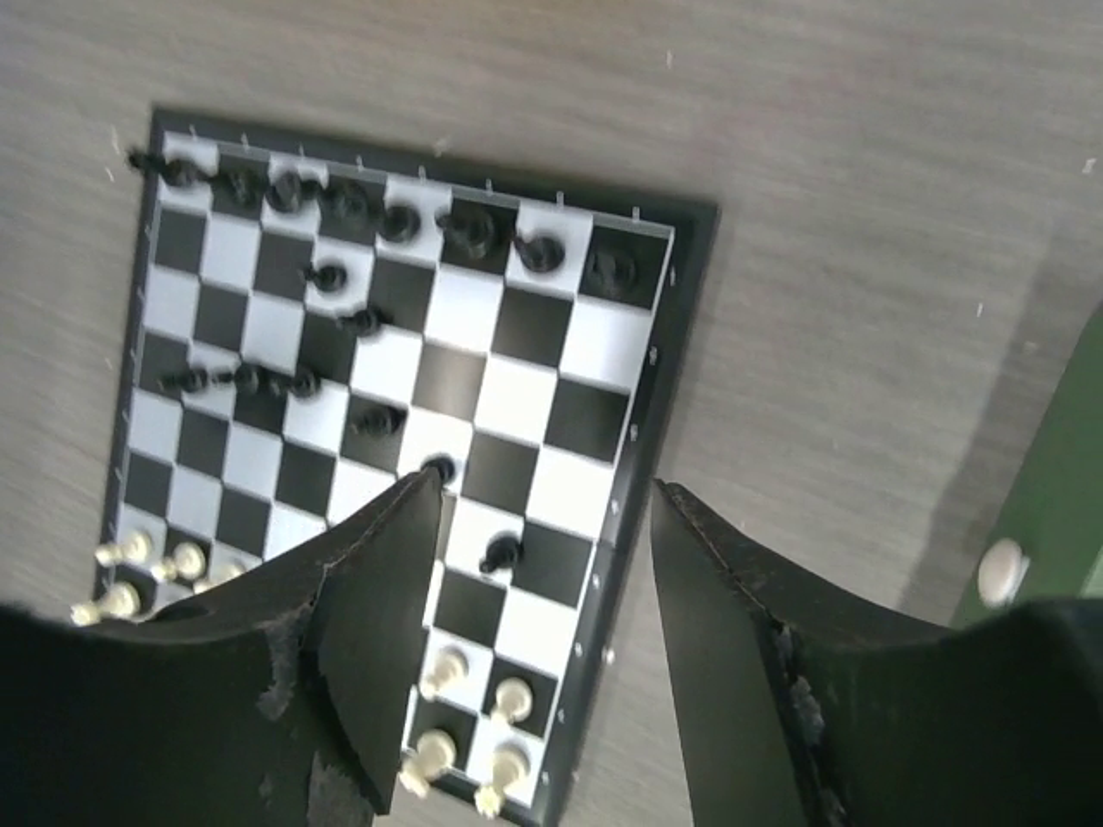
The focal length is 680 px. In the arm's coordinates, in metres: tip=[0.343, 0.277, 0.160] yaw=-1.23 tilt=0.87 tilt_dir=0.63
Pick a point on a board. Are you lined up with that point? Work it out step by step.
Board: pixel (538, 378)
Spot straight below the gripper: (646, 443)
Gap right in the image ~ -0.044 m
Gap up in the image ~ 0.025 m
Image right, in the arm's axes = (cos(yaw), sin(yaw)) = (cos(-1.23), sin(-1.23)) = (0.334, -0.942)
Image up, in the arm's axes = (-sin(yaw), cos(yaw)) = (0.942, 0.334)
Move = gap right * image right + gap up * image up = -0.044 * (0.334, -0.942) + 0.025 * (0.942, 0.334) = (0.009, 0.050) m
Goal = tip + move = (0.343, 0.277) + (0.009, 0.050) = (0.352, 0.327) m
Distance to move = sqrt(0.009**2 + 0.050**2) = 0.051 m
Lined up (within 0.02 m)? 0.051 >= 0.02, so no
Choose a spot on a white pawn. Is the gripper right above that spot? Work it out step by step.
White pawn: pixel (435, 753)
Spot straight below the gripper: (646, 443)
Gap right in the image ~ -0.091 m
Gap up in the image ~ -0.142 m
Image right, in the arm's axes = (cos(yaw), sin(yaw)) = (cos(-1.23), sin(-1.23)) = (0.334, -0.942)
Image up, in the arm's axes = (-sin(yaw), cos(yaw)) = (0.942, 0.334)
Move = gap right * image right + gap up * image up = -0.091 * (0.334, -0.942) + (-0.142) * (0.942, 0.334) = (-0.164, 0.038) m
Goal = tip + move = (0.343, 0.277) + (-0.164, 0.038) = (0.179, 0.315) m
Distance to move = sqrt((-0.164)**2 + 0.038**2) = 0.168 m
Lined up (within 0.02 m)? 0.168 >= 0.02, so no
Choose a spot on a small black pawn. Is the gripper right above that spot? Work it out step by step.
Small black pawn: pixel (331, 276)
Spot straight below the gripper: (646, 443)
Gap right in the image ~ -0.136 m
Gap up in the image ~ 0.068 m
Image right, in the arm's axes = (cos(yaw), sin(yaw)) = (cos(-1.23), sin(-1.23)) = (0.334, -0.942)
Image up, in the arm's axes = (-sin(yaw), cos(yaw)) = (0.942, 0.334)
Move = gap right * image right + gap up * image up = -0.136 * (0.334, -0.942) + 0.068 * (0.942, 0.334) = (0.019, 0.151) m
Goal = tip + move = (0.343, 0.277) + (0.019, 0.151) = (0.362, 0.428) m
Distance to move = sqrt(0.019**2 + 0.151**2) = 0.152 m
Lined up (within 0.02 m)? 0.152 >= 0.02, so no
